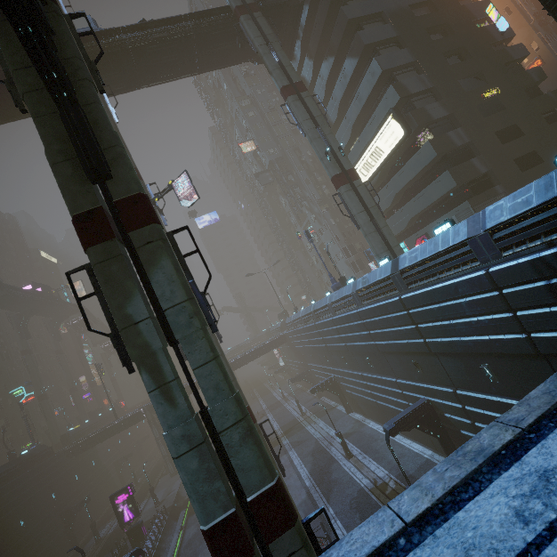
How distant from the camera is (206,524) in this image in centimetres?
691

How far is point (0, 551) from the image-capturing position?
28.8 metres

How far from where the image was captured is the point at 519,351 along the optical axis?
11.5m

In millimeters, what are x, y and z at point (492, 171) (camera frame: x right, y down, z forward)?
(18186, -9095, 24357)

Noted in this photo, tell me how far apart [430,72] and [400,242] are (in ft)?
51.9

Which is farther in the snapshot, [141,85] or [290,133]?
[290,133]

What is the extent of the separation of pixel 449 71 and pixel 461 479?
114 ft

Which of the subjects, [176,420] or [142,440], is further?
[142,440]

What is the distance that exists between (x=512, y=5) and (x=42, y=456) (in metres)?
86.7

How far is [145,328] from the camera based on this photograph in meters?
7.75

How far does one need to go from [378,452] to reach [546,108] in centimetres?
3561

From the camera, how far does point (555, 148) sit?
26.3m

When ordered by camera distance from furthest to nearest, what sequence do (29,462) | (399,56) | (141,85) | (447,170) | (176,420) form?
(29,462) → (141,85) → (399,56) → (447,170) → (176,420)

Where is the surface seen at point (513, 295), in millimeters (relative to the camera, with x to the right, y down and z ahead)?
(8844, 657, 10744)

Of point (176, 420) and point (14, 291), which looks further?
point (14, 291)

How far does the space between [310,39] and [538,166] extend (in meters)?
27.4

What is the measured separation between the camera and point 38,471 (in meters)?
37.5

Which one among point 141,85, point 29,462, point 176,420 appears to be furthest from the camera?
point 29,462

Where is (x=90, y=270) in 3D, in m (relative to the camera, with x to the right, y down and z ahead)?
(-5.42, -0.24, 8.17)

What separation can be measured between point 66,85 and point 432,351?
19.8 meters

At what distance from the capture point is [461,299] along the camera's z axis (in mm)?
13114

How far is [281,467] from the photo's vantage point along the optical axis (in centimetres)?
1738

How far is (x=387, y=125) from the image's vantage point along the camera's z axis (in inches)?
1024
